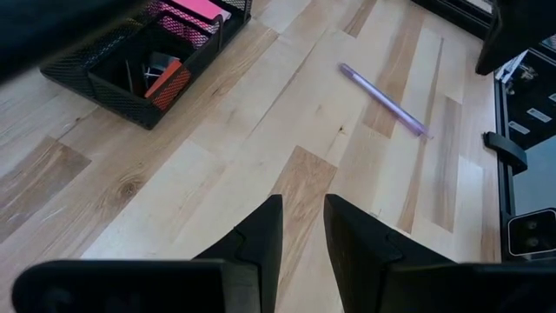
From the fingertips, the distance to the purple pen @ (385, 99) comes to 28.4 centimetres.
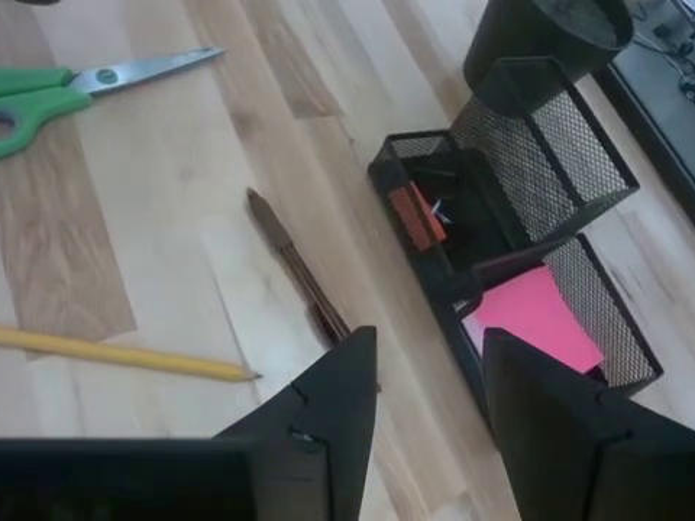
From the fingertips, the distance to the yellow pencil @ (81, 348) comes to 19.0 centimetres.
